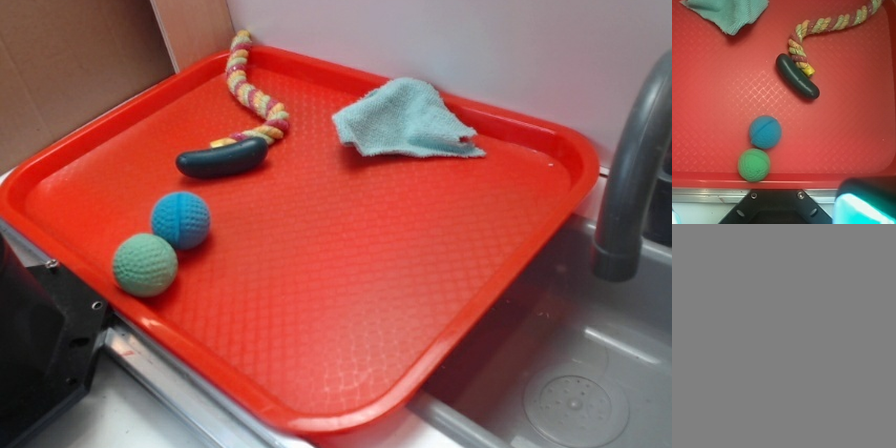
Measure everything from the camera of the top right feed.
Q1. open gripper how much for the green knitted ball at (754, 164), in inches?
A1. It measures about 1.5 in.

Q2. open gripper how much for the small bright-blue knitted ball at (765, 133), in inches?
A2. It measures about 1.5 in.

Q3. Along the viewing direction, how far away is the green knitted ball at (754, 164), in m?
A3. Estimated at 0.245 m.

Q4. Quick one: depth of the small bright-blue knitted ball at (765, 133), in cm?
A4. Around 25.0 cm.

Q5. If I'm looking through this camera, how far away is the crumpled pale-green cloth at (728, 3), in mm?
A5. The camera is 275 mm from the crumpled pale-green cloth at (728, 3).

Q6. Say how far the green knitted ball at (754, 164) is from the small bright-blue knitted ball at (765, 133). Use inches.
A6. roughly 1.5 in

